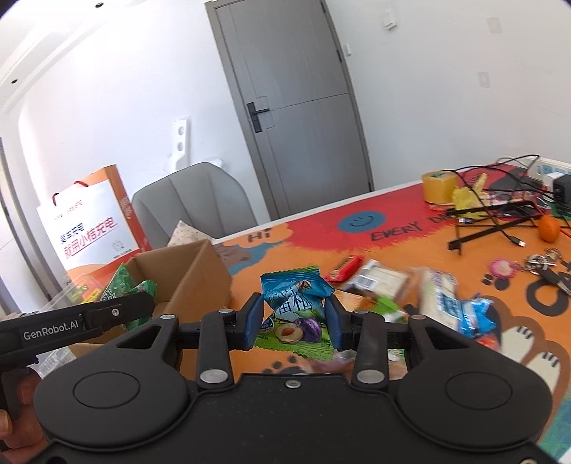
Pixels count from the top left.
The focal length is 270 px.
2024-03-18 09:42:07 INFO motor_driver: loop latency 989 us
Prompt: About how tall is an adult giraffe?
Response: An adult giraffe is usually about 4.5 to 5.5 metres tall.

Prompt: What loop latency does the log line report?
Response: 989 us

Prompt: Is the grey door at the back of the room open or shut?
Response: It looks shut.

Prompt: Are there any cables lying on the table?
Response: Yes, black cables.

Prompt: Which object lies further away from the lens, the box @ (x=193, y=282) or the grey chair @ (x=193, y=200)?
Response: grey chair

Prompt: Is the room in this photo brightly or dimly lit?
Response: The room is brightly lit.

